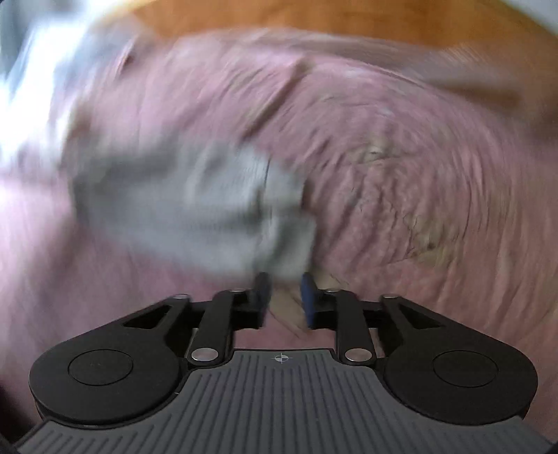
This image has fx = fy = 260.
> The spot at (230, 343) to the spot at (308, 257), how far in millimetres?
About 135 mm
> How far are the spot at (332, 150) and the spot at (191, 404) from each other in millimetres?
About 267 mm
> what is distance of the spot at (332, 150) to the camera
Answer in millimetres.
About 270 mm
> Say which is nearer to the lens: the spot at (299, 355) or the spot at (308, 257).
The spot at (299, 355)
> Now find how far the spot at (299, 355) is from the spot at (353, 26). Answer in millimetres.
About 482 mm
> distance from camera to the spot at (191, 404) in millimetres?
About 41 mm
